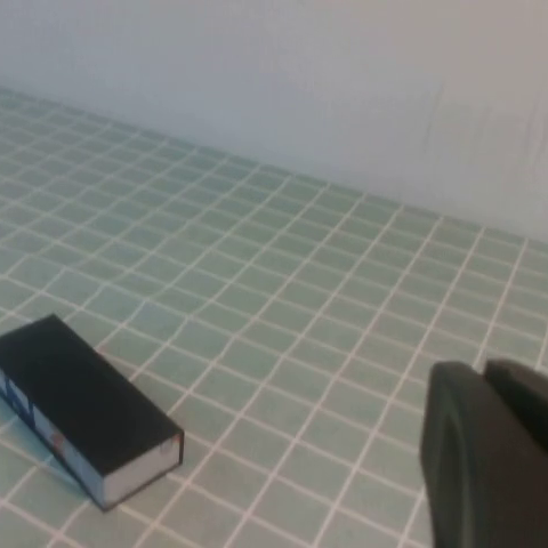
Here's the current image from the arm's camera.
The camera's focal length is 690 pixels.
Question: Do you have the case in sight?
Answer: Yes

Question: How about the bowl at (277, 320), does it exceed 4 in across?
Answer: I can't spot any bowl.

